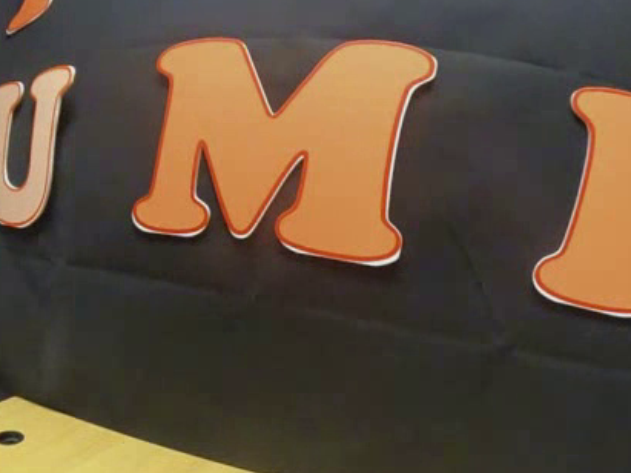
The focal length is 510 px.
**Question:** How far away does pixel <624, 360> sit from the point where this was shot in centimetres? A rough figure will do.
**Answer:** 48 cm

**Question:** how far away is pixel <46, 134> from the camera in this shot
I need it in centimetres. A rough figure will do.
**Answer:** 72 cm

**Question:** Which of these is closer to the viewer: pixel <559, 396> or pixel <352, 429>?
**Answer:** pixel <559, 396>

**Question:** Depth reading at pixel <495, 456> in centimetres? A rough figure will do.
**Answer:** 54 cm

